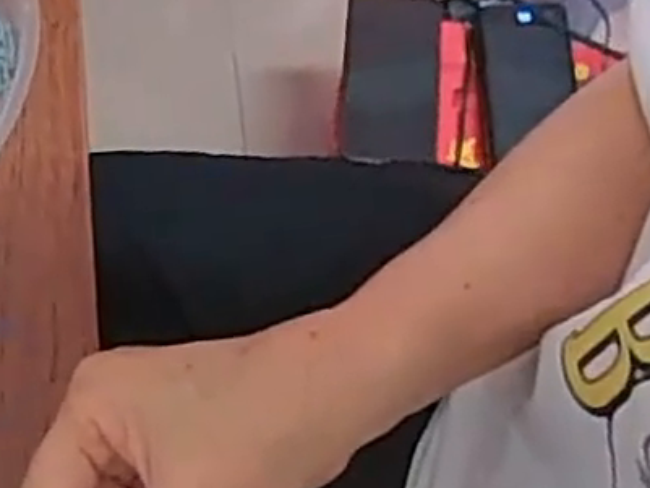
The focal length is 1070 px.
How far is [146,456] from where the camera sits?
1.020ft

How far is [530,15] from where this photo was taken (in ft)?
2.832

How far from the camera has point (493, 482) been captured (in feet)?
1.390

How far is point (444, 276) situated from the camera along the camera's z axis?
0.362 meters

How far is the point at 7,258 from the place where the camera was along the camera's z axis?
430mm

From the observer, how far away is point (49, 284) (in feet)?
1.399

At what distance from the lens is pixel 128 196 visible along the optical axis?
529 millimetres

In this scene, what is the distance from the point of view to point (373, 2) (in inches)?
35.54
